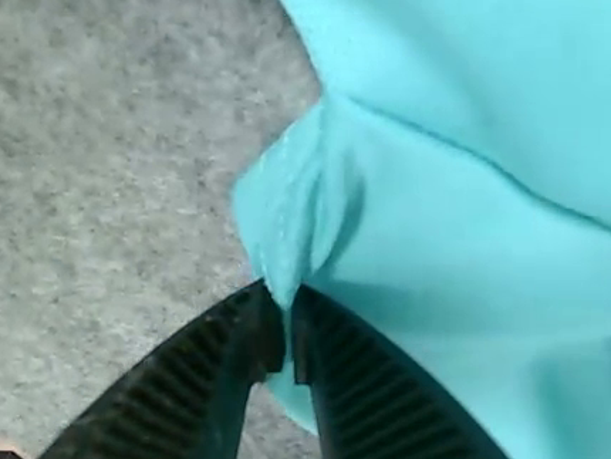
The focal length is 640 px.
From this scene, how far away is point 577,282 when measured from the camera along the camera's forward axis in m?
0.124

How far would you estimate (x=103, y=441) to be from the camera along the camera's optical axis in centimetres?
9.1

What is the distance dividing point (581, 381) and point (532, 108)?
0.063m

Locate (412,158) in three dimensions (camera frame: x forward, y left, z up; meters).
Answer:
(0.118, -0.020, 0.013)

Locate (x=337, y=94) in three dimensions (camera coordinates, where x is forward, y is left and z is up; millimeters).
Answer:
(114, -6, 24)

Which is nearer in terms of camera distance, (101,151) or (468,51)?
(468,51)

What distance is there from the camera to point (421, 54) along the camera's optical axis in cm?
10.9

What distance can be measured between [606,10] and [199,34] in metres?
0.067

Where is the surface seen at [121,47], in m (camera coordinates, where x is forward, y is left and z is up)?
(0.117, 0.033, 0.033)

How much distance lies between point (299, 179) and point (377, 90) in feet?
0.073

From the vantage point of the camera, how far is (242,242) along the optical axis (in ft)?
0.447

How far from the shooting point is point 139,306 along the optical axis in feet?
0.498

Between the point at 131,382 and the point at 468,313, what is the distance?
68 mm

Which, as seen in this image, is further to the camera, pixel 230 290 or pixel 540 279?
pixel 230 290

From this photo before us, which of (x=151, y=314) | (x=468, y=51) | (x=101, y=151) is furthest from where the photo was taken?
(x=151, y=314)

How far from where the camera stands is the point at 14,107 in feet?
0.415

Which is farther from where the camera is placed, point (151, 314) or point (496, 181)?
point (151, 314)

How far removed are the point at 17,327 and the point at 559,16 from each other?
139 millimetres

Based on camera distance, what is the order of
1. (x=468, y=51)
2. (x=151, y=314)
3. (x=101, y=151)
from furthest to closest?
1. (x=151, y=314)
2. (x=101, y=151)
3. (x=468, y=51)

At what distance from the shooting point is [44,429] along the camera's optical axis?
0.182m

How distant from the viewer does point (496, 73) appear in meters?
0.108

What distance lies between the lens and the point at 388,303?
0.134 m

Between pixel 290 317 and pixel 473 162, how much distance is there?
0.047 meters
